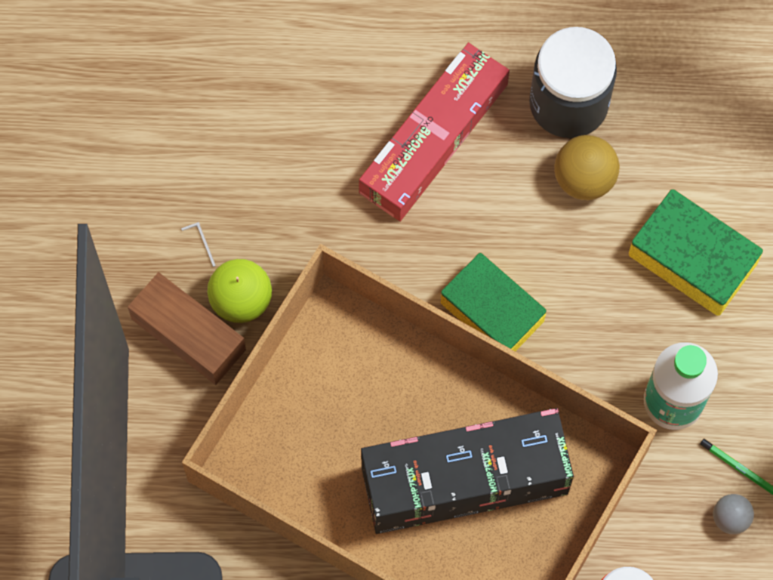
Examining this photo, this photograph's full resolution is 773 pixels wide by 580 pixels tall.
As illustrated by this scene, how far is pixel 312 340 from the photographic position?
2.399 meters

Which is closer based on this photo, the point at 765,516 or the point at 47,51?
the point at 765,516

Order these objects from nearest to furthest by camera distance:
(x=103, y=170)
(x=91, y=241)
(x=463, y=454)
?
(x=91, y=241) → (x=463, y=454) → (x=103, y=170)

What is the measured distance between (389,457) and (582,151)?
0.378 metres

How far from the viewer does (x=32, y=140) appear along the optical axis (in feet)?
8.109

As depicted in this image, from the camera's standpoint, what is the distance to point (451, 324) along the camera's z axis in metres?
2.337

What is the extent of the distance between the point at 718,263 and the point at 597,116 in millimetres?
197

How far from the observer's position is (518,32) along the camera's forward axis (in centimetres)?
251.4

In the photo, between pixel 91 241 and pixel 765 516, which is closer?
pixel 91 241

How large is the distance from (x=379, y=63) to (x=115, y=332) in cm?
52.3

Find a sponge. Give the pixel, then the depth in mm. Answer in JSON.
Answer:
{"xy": [695, 251], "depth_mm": 2392}

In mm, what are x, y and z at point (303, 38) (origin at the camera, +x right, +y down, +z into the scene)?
(-88, -266, 2510)

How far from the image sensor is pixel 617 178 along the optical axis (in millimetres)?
2419

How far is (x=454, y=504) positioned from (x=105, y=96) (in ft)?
1.915

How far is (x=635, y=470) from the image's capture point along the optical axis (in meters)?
2.318

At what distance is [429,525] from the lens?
2.338 m

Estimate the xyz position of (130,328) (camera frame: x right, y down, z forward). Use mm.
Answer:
(-260, 39, 2406)

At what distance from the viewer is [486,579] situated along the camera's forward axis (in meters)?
2.321
